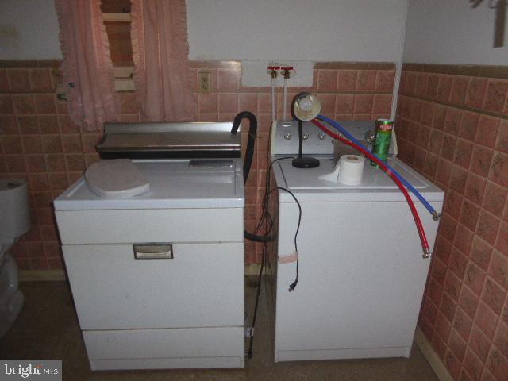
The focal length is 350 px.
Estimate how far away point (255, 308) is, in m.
1.857
